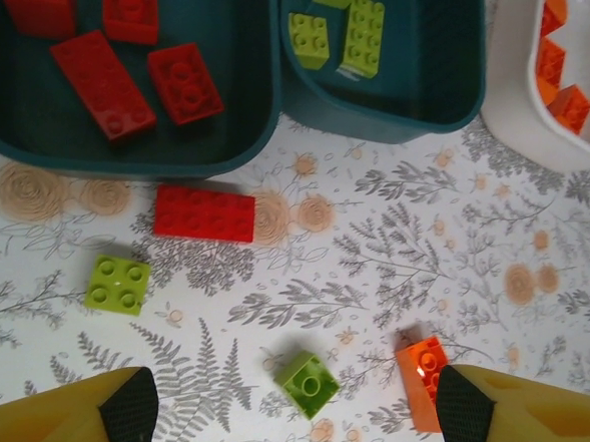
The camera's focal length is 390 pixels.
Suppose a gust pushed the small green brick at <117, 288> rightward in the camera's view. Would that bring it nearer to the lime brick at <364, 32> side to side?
Yes.
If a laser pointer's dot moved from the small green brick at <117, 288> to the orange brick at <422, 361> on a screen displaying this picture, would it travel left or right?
Right.
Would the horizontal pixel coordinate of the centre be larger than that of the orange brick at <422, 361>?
No.
